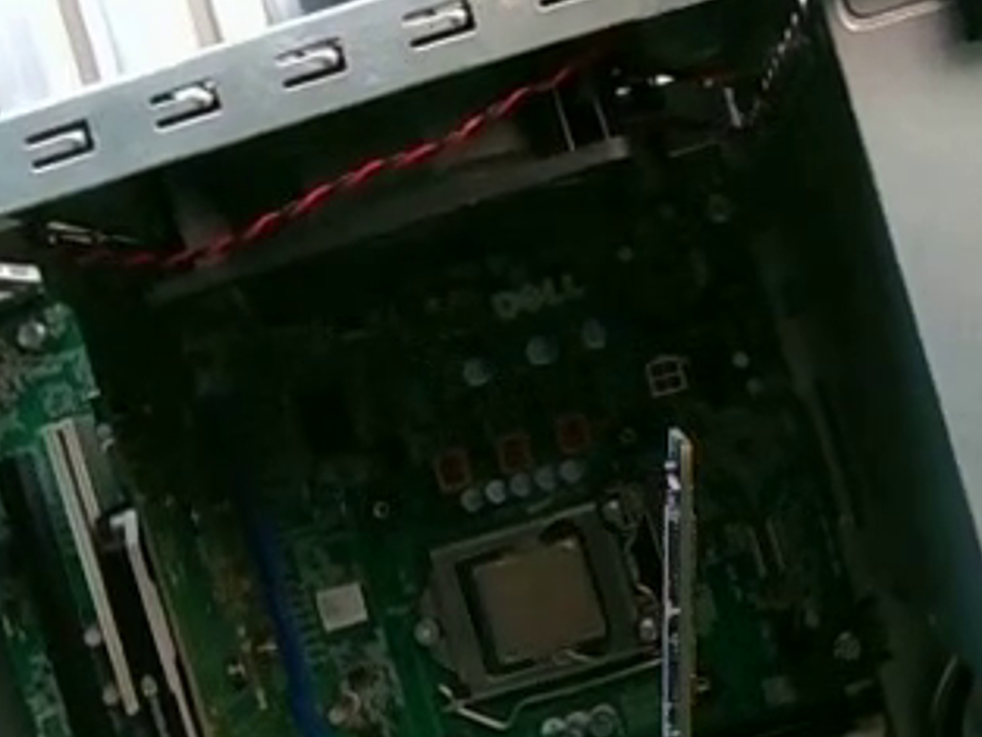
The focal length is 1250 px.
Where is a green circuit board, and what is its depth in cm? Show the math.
Position in the image: (387, 450)
Edge pixels: (23, 684), (828, 477)
Size in the image = sqrt((828 - 23)^2 + (684 - 477)^2) = 831 px
True size ≈ 24.4 cm
Distance from the camera = focal length * true size / size in the image = 1250 * 24.4 / 831 = 36.7 cm
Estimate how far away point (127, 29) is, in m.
0.376
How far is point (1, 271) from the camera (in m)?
0.324
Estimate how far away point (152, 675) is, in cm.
29.4
